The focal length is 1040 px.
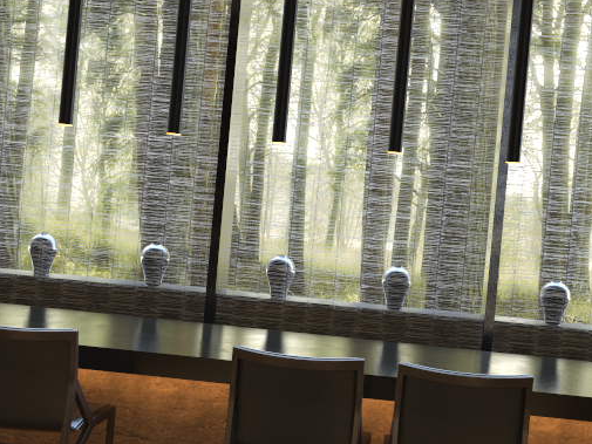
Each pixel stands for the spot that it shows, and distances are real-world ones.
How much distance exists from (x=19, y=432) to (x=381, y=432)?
61.2 inches

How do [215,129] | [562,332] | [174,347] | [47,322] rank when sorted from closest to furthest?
[174,347], [47,322], [562,332], [215,129]

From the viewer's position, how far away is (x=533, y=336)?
18.0 feet

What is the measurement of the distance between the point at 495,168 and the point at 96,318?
2205mm

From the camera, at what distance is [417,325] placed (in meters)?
5.57

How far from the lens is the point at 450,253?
18348 mm

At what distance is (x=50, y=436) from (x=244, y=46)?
2330 millimetres

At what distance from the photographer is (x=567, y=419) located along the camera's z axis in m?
4.24

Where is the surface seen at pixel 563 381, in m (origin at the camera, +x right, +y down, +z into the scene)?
(1.10, 0.65, 4.23)

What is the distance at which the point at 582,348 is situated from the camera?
5.46 metres

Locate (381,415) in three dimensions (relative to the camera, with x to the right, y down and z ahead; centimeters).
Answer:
(36, 81, 433)

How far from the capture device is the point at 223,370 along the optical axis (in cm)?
406

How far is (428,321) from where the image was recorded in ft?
18.2

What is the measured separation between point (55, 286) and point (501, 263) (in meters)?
13.4

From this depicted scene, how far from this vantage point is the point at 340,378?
357cm

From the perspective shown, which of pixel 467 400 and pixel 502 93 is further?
pixel 502 93

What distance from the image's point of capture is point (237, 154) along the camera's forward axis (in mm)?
5900

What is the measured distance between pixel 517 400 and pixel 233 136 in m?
2.64

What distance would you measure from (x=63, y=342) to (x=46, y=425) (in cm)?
32

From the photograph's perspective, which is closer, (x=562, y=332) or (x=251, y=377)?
(x=251, y=377)

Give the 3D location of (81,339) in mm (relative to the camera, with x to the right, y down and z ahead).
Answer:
(-874, 478, 4284)

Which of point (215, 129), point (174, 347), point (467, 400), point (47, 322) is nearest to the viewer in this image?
point (467, 400)

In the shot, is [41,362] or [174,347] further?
[174,347]
